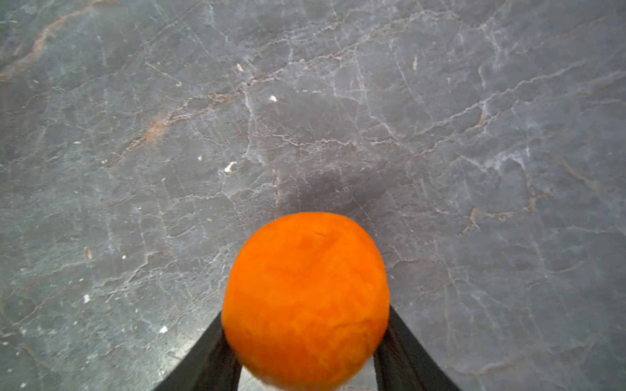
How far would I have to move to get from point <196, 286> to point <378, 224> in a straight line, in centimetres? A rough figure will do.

11 cm

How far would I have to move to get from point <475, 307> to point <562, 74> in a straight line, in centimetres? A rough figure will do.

13 cm

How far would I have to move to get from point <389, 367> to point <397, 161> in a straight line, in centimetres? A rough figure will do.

9 cm

